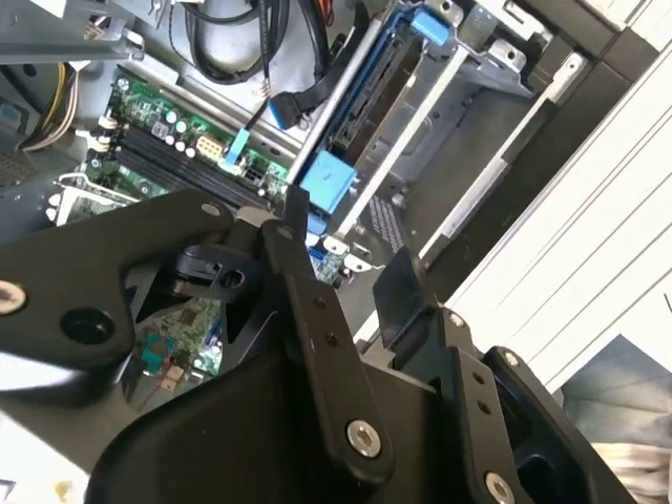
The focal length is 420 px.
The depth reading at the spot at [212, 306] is 41.1 cm.
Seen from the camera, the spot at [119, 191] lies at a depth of 36.0 cm.
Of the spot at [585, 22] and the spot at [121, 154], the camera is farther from the spot at [121, 154].
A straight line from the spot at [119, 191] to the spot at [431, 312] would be 32.8 cm long.
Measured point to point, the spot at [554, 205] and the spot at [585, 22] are 24.2 cm apart.
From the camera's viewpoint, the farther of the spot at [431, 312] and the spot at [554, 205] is the spot at [554, 205].
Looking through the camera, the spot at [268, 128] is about 34.8 cm away.
